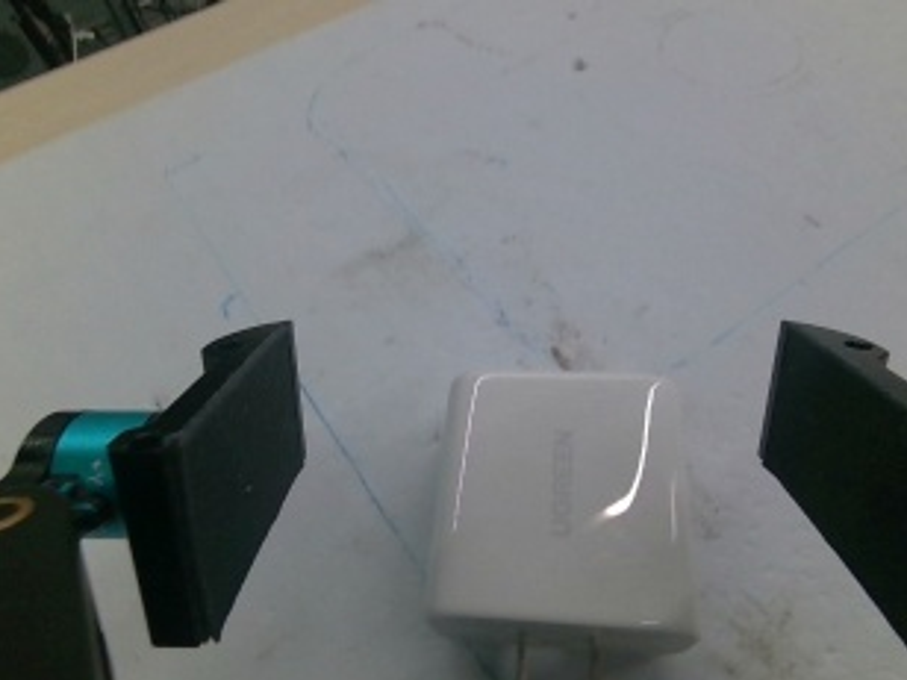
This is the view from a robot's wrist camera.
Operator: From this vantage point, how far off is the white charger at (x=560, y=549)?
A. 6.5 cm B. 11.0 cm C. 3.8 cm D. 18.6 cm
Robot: B
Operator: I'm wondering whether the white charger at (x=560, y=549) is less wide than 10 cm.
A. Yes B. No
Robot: A
